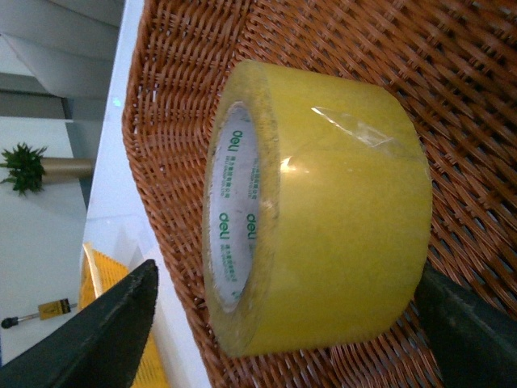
Q: What's the distance between the gripper's fingertips and the wicker near <404, 48> in cm?
A: 10.3
Q: Is the tape near <323, 219> less than 1.5 cm from the gripper's fingertips?
A: no
